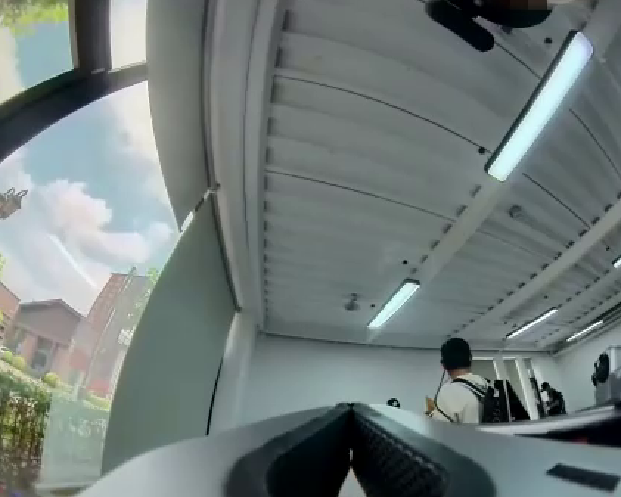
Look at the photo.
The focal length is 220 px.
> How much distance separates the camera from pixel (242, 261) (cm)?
226.8 cm
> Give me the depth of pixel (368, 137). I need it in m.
1.572 m
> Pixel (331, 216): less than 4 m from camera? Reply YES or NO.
YES
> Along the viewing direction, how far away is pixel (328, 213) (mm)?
2092 mm
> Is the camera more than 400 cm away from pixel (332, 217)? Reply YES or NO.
NO
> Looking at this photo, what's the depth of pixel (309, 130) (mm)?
1600 mm
